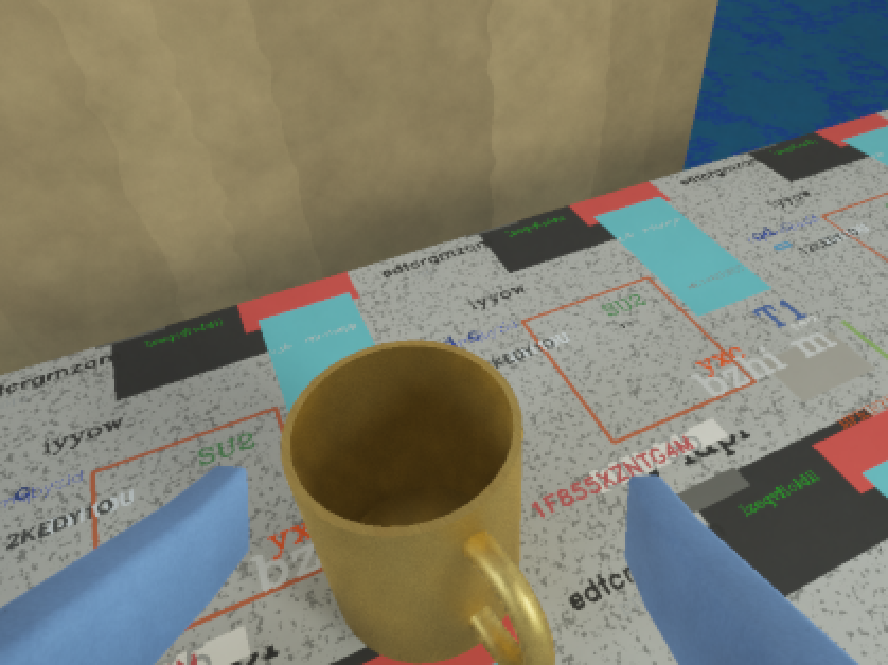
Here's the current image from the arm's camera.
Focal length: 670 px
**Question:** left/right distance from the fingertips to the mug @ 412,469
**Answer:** left 2.2 centimetres

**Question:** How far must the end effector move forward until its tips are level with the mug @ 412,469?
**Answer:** 13.6 centimetres

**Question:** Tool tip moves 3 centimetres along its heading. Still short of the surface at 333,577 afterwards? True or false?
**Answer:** true

